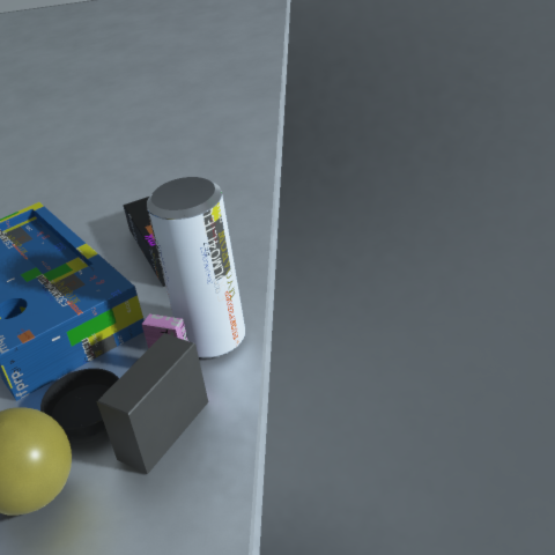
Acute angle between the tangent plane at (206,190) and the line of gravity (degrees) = 90
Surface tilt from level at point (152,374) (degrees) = 0
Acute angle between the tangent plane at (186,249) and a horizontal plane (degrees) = 90
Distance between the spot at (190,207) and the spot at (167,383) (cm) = 11.7
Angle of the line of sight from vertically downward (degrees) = 54
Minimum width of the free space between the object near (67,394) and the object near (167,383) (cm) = 1.9
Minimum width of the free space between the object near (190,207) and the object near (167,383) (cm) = 3.4
